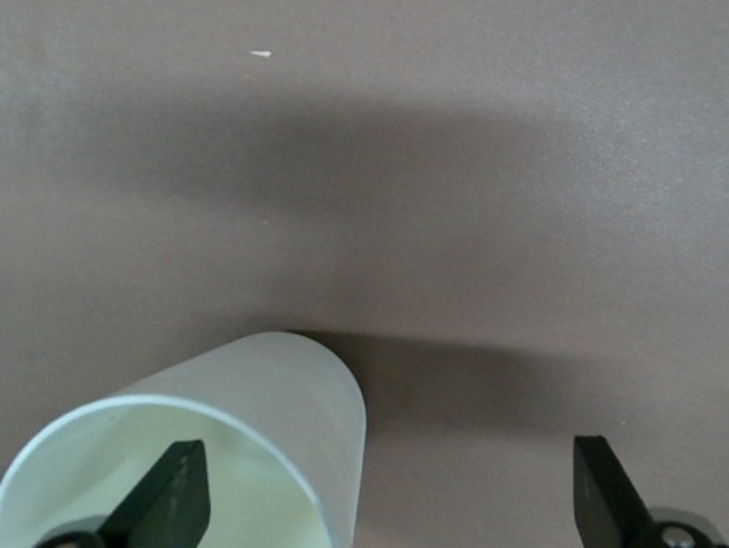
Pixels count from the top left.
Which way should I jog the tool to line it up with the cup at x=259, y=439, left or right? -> left
